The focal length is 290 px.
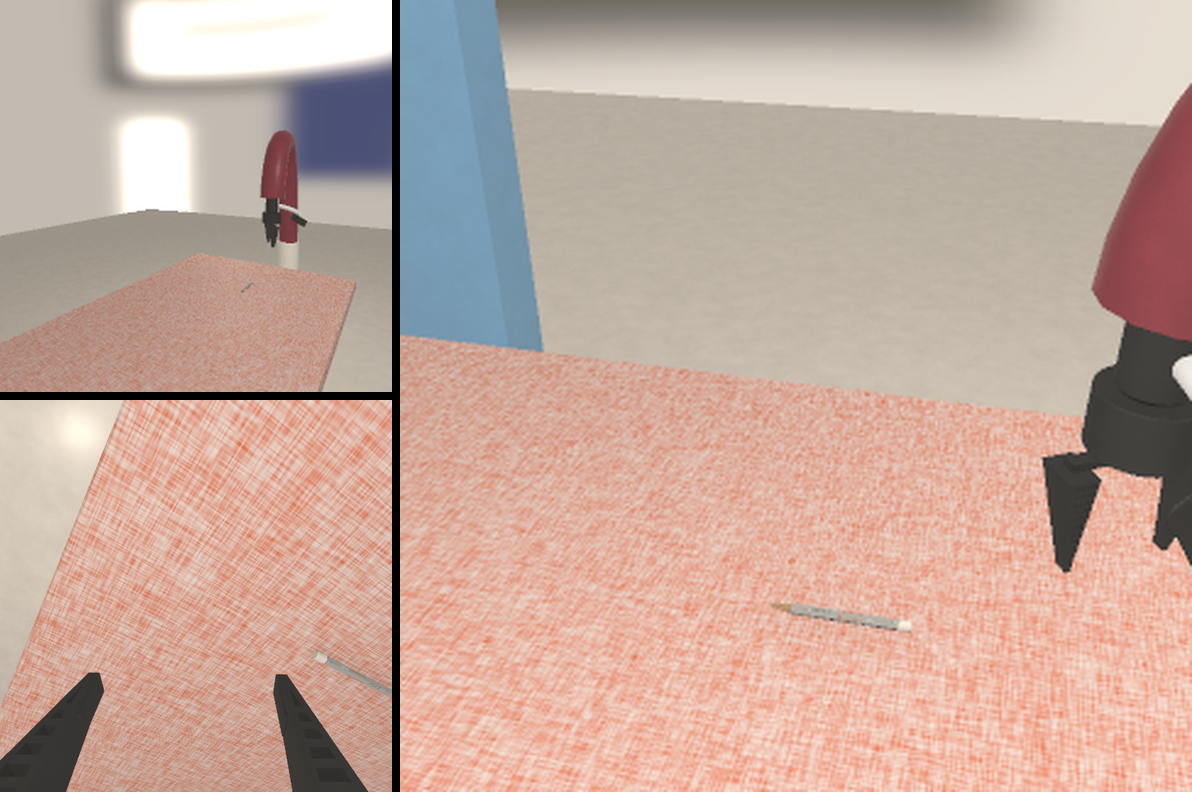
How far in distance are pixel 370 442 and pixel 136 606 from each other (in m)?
0.167

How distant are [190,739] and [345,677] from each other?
155mm

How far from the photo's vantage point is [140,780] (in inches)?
12.95

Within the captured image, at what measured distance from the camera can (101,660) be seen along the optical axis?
236 millimetres

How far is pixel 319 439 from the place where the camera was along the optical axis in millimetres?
146

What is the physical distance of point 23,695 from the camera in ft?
0.858

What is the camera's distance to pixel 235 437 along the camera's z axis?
0.148m

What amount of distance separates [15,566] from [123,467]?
89.7 cm

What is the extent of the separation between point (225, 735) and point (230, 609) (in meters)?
0.146

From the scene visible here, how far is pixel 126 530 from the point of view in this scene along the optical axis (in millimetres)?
178

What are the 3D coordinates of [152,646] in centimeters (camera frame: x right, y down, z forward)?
(-3.3, 3.8, 22.5)

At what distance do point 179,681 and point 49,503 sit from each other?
73.7 centimetres

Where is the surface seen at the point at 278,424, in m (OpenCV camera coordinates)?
(0.041, -0.085, 0.144)

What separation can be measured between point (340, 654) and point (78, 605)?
0.643ft

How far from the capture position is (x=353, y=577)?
185 mm

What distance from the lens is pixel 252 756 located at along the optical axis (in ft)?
0.972

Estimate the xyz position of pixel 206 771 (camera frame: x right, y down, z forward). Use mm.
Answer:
(11, 187, 314)

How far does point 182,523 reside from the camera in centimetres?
17.3
